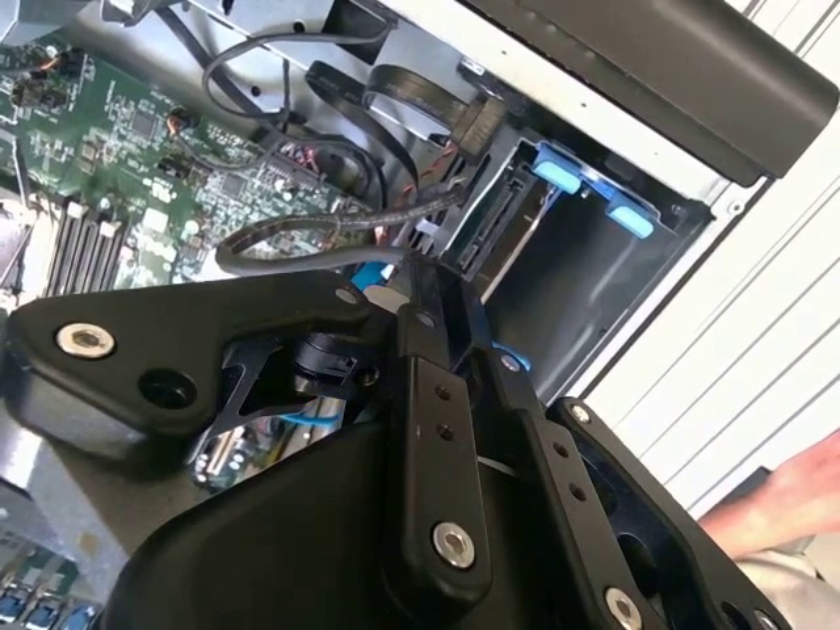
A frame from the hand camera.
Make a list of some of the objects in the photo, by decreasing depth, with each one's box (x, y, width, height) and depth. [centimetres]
green motherboard: [0, 37, 344, 258], 30.7 cm
black cable: [202, 25, 189, 93], 21.0 cm
black cable: [364, 64, 103, 66], 12.5 cm

